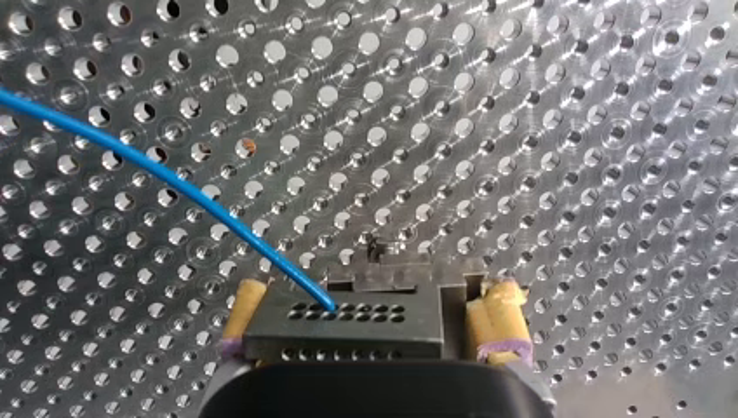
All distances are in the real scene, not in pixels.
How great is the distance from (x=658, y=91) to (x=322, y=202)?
0.537 ft

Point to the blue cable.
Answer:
(174, 178)

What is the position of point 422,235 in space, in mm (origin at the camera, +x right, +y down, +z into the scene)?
(26, 6, 263)

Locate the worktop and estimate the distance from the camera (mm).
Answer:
(566, 131), 246 mm

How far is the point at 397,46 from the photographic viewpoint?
8.89 inches

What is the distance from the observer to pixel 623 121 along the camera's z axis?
0.25 meters

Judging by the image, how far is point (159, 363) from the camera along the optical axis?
28.3 centimetres

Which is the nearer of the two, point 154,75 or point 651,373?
point 154,75

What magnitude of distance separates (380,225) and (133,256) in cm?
12.2

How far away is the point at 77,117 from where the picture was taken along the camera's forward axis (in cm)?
23.0

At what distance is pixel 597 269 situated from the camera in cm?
27.7

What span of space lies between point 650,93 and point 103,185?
256 millimetres

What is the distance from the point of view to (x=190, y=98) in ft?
0.76

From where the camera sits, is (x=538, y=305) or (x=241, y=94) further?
(x=538, y=305)

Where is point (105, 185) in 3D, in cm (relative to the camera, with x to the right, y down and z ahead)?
(-12.3, -1.8, 24.4)

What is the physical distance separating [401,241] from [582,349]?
0.13 meters

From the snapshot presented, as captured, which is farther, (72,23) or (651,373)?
(651,373)

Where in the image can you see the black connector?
(348, 324)

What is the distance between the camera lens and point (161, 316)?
27.1 cm

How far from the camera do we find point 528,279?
0.908 ft
